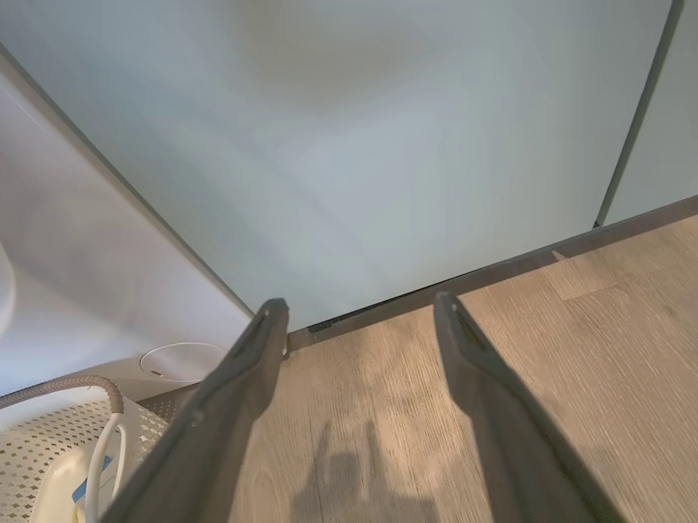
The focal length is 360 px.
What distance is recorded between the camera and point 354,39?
0.216 metres

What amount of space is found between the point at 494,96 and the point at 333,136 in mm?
127

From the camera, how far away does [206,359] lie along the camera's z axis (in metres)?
0.471

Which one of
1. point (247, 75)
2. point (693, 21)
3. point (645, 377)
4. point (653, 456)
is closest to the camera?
point (247, 75)

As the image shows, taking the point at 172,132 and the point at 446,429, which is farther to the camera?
the point at 446,429

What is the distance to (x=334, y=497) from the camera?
409 millimetres

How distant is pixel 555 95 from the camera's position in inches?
10.80

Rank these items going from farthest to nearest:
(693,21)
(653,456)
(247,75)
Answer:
1. (653,456)
2. (693,21)
3. (247,75)

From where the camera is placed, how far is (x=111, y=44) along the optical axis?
7.60 inches

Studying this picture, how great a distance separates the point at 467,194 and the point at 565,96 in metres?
0.111

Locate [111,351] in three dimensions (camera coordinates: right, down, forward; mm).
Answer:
(-273, 104, 411)

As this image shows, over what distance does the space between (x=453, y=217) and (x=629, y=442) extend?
310 mm

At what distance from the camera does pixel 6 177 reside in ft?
0.773

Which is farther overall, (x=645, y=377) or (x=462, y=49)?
(x=645, y=377)

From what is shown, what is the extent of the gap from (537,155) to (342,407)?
376 millimetres

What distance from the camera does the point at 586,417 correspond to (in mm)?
387

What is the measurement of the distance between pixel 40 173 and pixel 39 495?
0.547m

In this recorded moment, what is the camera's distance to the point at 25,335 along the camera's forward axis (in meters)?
0.359

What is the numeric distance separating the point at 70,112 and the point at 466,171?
29.3 centimetres

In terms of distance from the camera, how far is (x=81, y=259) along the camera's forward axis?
0.302 meters

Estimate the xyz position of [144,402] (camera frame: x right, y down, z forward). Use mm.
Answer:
(-305, 211, 532)

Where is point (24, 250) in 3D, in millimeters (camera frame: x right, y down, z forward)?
(-259, -9, 282)

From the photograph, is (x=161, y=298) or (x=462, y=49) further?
(x=161, y=298)
